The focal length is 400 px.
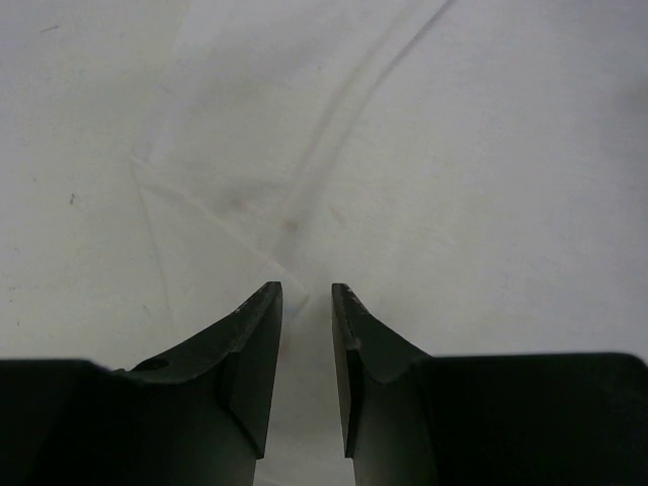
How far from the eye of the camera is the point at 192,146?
7.08 inches

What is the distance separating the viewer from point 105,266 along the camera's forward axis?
0.601 feet

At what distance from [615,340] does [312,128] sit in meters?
0.149

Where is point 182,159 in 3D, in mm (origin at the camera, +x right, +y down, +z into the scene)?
(-61, -41, 180)

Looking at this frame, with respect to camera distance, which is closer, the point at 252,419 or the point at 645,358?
the point at 252,419

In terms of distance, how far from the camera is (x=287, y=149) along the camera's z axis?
0.173 m

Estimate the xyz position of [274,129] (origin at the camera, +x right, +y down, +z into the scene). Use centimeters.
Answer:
(-1.8, -5.3, 17.5)

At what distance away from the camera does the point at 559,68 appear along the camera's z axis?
6.28 inches

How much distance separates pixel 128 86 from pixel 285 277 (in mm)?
118

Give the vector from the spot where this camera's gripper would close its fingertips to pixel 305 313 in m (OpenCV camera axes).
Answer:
(0.000, 0.011, 0.020)

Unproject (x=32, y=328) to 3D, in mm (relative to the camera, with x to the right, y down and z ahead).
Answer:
(-136, 38, 187)

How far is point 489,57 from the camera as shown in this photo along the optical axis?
163 millimetres

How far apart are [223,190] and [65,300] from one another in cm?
9.3

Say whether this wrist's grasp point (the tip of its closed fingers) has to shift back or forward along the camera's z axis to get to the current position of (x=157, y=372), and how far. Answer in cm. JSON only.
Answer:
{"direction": "back", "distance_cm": 8.1}

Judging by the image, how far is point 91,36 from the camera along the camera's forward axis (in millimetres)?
190

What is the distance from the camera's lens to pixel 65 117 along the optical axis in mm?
190

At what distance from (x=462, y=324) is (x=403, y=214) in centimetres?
5.1

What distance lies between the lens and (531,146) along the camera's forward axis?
159 millimetres

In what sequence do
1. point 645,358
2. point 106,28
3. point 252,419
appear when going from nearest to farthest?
point 252,419 < point 645,358 < point 106,28

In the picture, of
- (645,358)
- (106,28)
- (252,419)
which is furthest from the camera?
(106,28)

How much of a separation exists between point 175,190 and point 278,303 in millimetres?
76

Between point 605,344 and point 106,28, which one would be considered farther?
point 106,28

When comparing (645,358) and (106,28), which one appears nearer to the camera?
(645,358)

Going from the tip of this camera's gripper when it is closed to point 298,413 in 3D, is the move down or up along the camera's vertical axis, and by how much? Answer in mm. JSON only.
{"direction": "down", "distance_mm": 54}

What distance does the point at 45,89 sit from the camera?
0.630 feet

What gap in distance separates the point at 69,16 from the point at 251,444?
0.710 feet

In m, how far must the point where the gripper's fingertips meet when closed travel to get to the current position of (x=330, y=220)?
0.037
